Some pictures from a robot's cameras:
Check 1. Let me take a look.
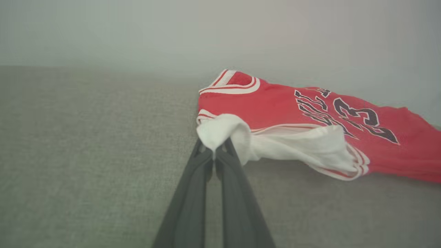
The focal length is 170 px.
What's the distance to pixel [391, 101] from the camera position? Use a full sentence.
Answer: Relative to the camera, pixel [391, 101] sits at a depth of 46.8 centimeters.
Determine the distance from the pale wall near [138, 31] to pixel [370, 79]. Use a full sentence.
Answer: The 3D distance between the pale wall near [138, 31] and pixel [370, 79] comes to 57.9 centimeters.
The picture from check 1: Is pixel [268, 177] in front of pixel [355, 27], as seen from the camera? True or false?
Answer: True
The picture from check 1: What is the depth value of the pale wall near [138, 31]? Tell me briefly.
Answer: The pale wall near [138, 31] sits 36.8 centimeters from the camera.
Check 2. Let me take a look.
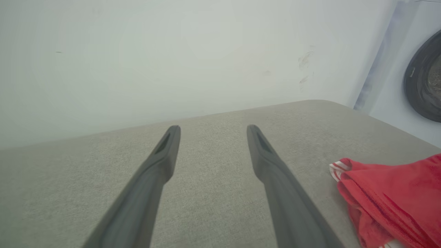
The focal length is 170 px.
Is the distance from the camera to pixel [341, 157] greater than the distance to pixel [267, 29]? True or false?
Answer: False
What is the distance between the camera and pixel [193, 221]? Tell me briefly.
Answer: Looking through the camera, pixel [193, 221] is about 19.8 centimeters away.
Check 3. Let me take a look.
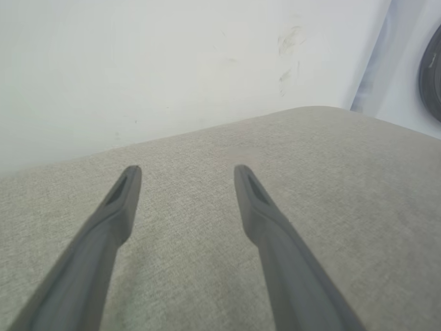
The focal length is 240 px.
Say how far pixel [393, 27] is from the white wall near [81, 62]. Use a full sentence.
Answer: The 3D distance between pixel [393, 27] and the white wall near [81, 62] comes to 99.3 centimeters.
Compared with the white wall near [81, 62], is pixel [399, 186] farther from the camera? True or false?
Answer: False
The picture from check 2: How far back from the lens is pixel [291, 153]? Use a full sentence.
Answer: Seen from the camera, pixel [291, 153] lies at a depth of 31.0 centimeters.
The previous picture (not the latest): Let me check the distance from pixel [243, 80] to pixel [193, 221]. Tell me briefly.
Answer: distance from pixel [243, 80] to pixel [193, 221] is roughly 53.5 centimeters
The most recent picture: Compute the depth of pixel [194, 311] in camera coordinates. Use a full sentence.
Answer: The estimated depth of pixel [194, 311] from the camera is 12.7 centimeters.
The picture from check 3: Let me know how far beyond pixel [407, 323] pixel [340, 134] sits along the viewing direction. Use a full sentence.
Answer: Pixel [340, 134] sits deeper in the scene than pixel [407, 323], by 23.3 centimeters.
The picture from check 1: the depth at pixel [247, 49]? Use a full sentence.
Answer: Seen from the camera, pixel [247, 49] lies at a depth of 38.6 centimeters.
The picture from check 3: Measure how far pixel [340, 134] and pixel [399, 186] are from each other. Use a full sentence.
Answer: The segment joining pixel [340, 134] and pixel [399, 186] has a length of 13.2 centimeters.
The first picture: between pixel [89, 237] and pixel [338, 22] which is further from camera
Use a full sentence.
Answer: Given pixel [89, 237] and pixel [338, 22], the farther one from the lens is pixel [338, 22].
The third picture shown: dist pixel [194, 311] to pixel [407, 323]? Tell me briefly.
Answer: The 3D distance between pixel [194, 311] and pixel [407, 323] comes to 11.7 centimeters.
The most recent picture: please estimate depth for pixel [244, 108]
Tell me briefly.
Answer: The camera sees pixel [244, 108] at a depth of 62.4 centimeters.
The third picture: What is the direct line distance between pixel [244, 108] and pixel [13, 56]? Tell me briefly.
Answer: The straight-line distance between pixel [244, 108] and pixel [13, 56] is 48.6 centimeters.
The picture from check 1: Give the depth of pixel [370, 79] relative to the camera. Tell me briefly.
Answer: Pixel [370, 79] sits 42.3 centimeters from the camera.
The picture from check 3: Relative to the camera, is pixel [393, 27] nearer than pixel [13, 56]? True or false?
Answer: False
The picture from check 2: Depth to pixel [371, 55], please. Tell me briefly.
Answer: The scene depth at pixel [371, 55] is 86.6 centimeters.
